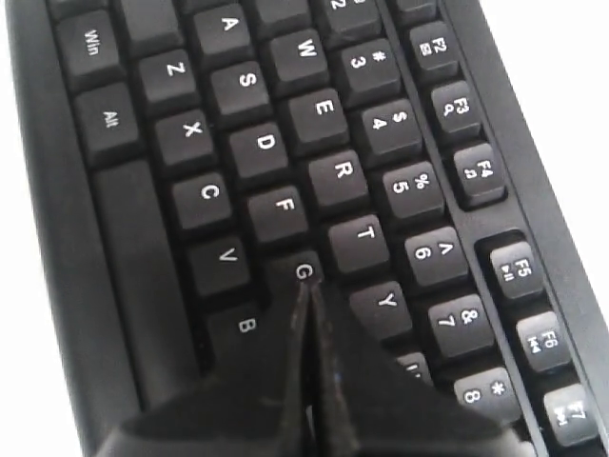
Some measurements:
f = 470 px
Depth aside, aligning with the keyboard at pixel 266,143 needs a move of 0.012 m to the left and 0.045 m up.
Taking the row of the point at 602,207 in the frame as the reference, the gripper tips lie below it.
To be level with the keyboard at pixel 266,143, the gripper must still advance 0.030 m.
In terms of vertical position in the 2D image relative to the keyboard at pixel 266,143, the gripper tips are further down.
